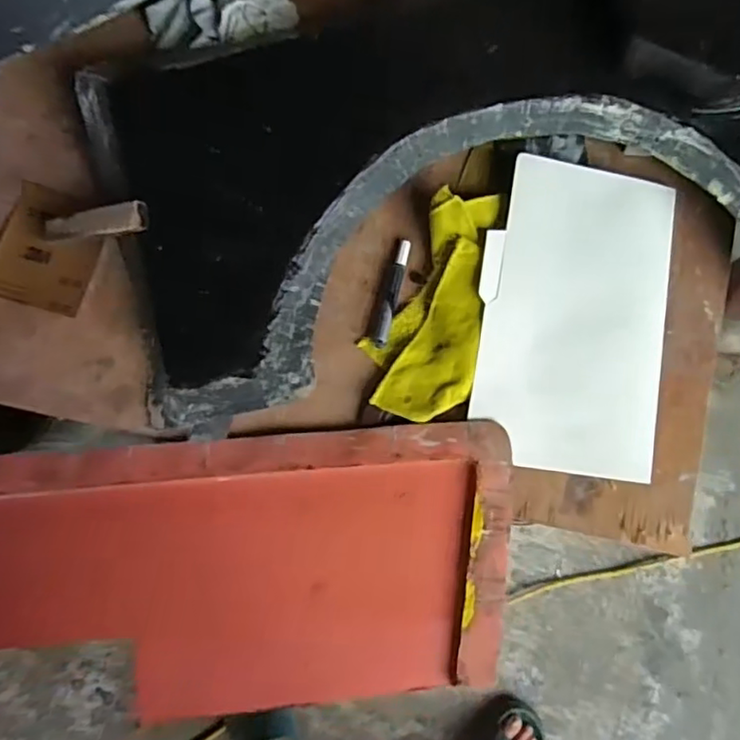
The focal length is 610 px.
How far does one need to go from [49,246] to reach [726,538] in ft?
3.905

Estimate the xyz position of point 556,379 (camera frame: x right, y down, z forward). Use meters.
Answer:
(0.222, 0.013, 0.689)

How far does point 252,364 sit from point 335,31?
1.264 feet

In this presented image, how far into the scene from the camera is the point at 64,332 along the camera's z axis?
781 millimetres

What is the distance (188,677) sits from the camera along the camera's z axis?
2.324ft

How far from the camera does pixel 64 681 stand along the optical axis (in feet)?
3.724

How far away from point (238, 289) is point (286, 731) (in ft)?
2.571

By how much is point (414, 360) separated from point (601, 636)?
71.7 centimetres

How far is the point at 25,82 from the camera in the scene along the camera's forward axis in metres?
0.828

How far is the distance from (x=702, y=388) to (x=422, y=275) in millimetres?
369

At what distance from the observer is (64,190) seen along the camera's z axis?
0.837 metres

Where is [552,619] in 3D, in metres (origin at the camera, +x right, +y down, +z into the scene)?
(0.340, 0.460, 1.077)

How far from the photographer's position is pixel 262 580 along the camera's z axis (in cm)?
71.9

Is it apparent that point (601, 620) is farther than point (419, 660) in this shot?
Yes

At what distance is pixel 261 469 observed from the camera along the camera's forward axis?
0.714 meters

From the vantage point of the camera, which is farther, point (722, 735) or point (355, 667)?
point (722, 735)

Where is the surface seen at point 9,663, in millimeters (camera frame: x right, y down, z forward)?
(-593, 499, 1124)

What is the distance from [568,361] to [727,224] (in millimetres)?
288

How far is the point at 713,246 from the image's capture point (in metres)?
0.727

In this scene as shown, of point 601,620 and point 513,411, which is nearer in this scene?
point 513,411

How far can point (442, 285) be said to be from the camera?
72.1cm
